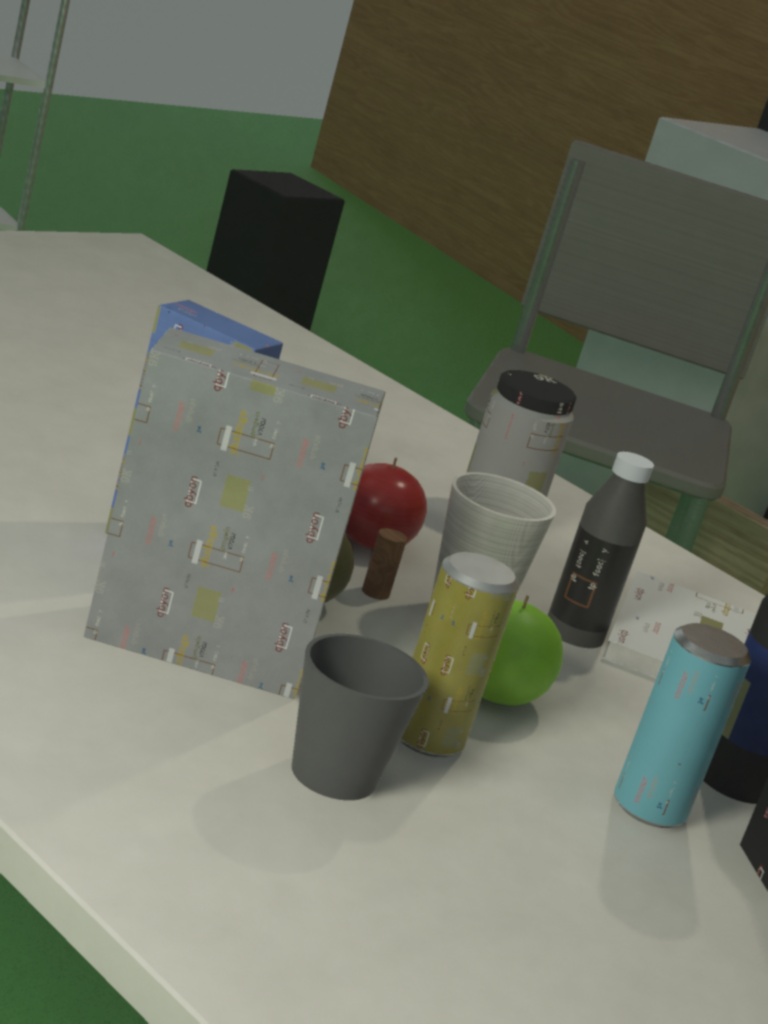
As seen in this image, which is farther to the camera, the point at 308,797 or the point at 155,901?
the point at 308,797

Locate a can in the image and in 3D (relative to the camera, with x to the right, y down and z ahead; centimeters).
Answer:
(681,724), at (19.5, 13.9, 113.3)

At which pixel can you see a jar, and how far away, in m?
(524, 429), 1.524 m

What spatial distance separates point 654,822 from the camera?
45.68 inches

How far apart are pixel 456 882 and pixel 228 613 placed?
251 mm

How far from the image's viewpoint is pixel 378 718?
1057mm

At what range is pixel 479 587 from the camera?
1.119 meters

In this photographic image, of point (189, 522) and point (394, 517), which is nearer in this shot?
point (189, 522)

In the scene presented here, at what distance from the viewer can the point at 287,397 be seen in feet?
3.649

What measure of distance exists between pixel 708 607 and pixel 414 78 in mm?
4636

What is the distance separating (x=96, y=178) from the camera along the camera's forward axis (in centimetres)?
536.5

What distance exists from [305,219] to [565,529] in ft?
8.531

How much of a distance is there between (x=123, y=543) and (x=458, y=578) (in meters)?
0.228

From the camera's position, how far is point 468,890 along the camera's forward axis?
1036mm

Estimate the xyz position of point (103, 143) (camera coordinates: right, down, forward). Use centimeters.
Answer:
(-94.6, -124.3, 582.6)

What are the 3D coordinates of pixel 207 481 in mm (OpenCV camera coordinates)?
(-116, -20, 1139)

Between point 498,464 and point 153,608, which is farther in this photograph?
point 498,464

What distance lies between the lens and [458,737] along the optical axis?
1167 millimetres

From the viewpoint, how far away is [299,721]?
1.087 metres
